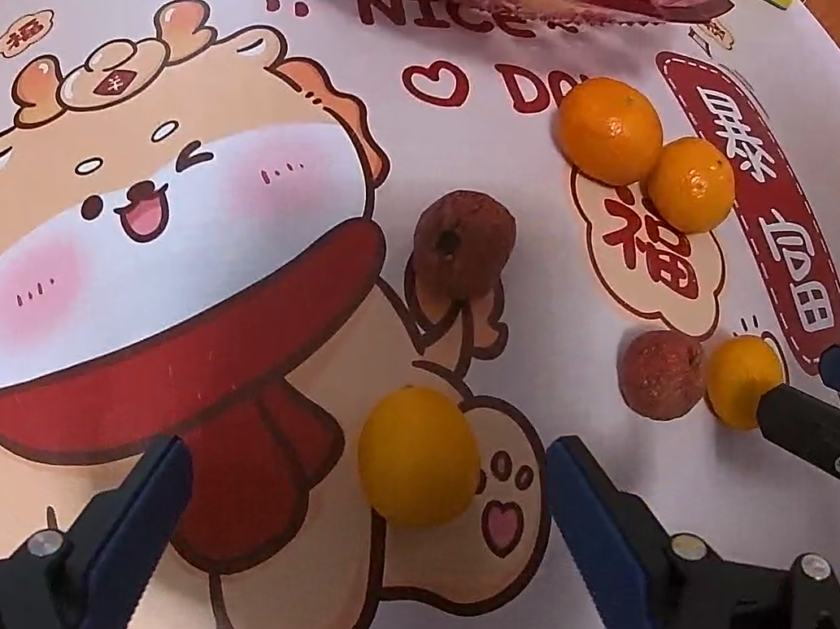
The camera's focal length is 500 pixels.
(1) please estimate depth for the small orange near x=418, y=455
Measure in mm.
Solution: 115 millimetres
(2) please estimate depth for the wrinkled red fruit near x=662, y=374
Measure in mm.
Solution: 134 millimetres
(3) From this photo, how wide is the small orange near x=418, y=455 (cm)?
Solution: 3.1 centimetres
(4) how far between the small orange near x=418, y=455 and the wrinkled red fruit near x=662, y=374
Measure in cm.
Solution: 8.3 centimetres
